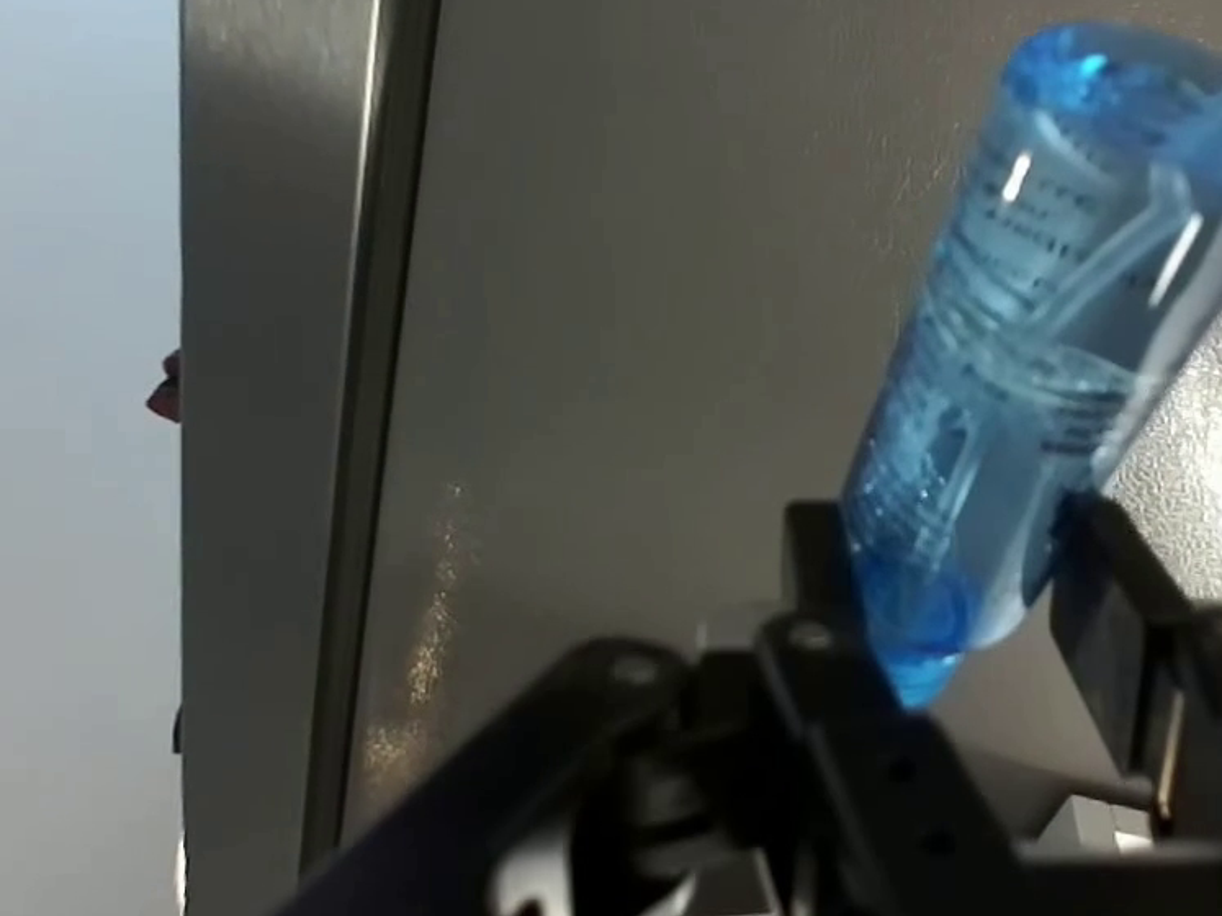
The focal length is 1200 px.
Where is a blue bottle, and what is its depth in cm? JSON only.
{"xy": [1037, 327], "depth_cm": 13.3}
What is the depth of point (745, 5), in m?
0.39
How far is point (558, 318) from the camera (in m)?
0.46
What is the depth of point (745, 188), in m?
0.42
